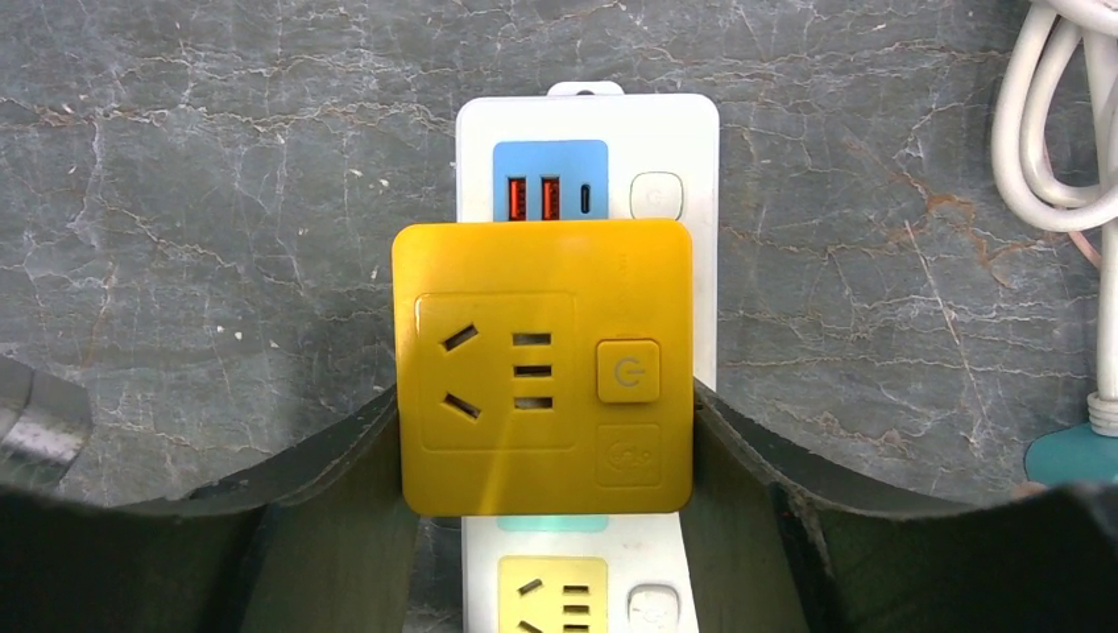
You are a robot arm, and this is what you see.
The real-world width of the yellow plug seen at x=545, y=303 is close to 6.0 centimetres.
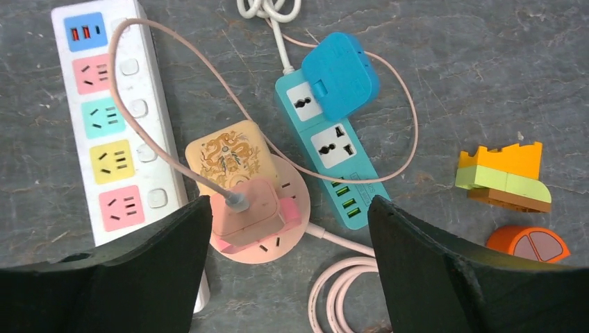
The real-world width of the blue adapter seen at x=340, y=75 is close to 5.6 centimetres.
